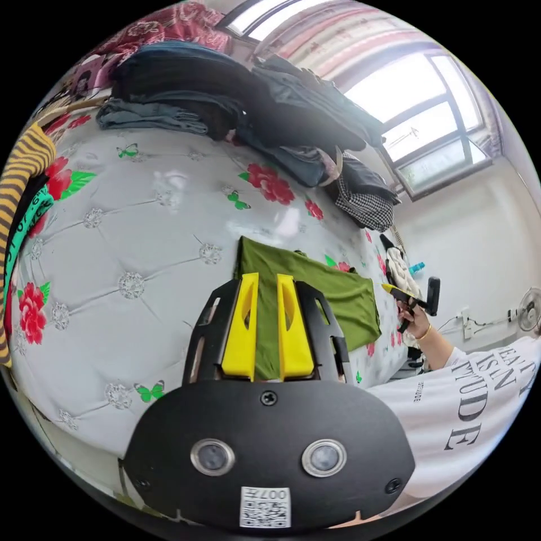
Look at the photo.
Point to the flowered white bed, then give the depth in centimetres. 141,236, 18.7 cm
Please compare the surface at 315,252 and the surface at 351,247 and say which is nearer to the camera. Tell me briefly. The surface at 315,252 is closest.
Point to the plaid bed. I can't see the plaid bed here.
